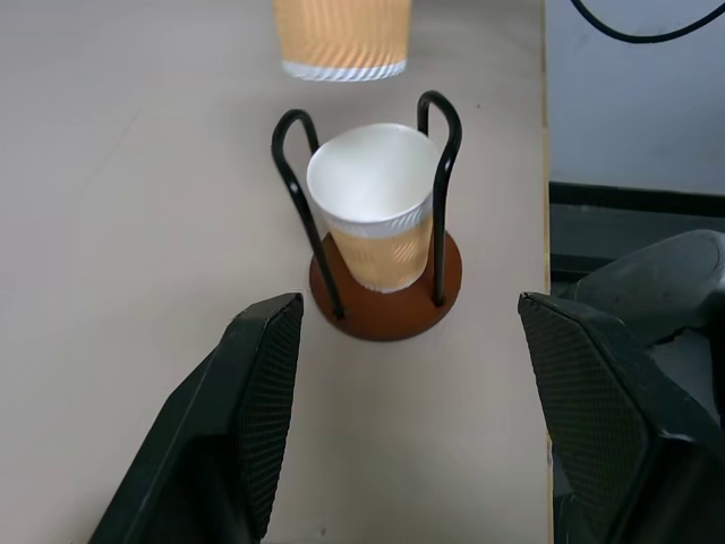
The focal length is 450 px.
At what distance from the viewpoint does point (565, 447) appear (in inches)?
3.21

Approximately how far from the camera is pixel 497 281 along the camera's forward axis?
0.297 metres

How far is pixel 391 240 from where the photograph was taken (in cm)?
23.0

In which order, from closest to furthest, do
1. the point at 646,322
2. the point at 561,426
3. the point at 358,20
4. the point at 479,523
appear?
1. the point at 561,426
2. the point at 358,20
3. the point at 479,523
4. the point at 646,322

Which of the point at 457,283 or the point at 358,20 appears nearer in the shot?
the point at 358,20

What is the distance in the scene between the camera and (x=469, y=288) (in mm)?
297

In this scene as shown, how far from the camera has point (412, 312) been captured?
0.283m

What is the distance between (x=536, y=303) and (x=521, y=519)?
17.7cm

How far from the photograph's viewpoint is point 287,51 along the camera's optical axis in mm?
177

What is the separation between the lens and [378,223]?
216 mm

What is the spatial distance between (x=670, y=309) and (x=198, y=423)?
0.455 metres

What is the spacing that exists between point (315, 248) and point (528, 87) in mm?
284

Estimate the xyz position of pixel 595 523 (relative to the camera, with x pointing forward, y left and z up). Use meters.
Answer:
(0.071, -0.038, -0.040)

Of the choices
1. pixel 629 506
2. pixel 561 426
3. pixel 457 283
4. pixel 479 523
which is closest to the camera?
pixel 629 506

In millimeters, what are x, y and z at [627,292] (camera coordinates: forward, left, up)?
(433, -258, -19)

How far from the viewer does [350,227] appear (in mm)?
222

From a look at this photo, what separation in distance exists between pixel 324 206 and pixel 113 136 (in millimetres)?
313

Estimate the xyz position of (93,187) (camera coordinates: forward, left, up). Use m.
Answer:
(0.388, 0.236, 0.076)

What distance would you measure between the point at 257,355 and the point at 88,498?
0.261 meters

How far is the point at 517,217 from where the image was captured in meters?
0.324

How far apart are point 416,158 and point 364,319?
104 millimetres

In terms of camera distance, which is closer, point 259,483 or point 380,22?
point 259,483

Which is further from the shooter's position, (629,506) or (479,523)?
(479,523)
